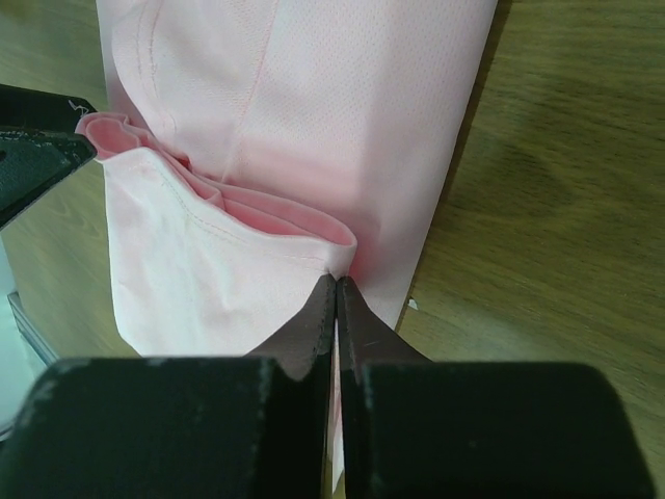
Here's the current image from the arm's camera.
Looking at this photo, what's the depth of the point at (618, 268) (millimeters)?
106 millimeters

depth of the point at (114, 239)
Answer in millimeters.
282 millimeters

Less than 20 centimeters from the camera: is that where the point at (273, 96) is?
yep

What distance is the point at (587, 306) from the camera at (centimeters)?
11.4 centimeters

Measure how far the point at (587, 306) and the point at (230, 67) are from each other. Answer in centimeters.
16.7 centimeters

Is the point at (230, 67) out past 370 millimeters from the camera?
nope

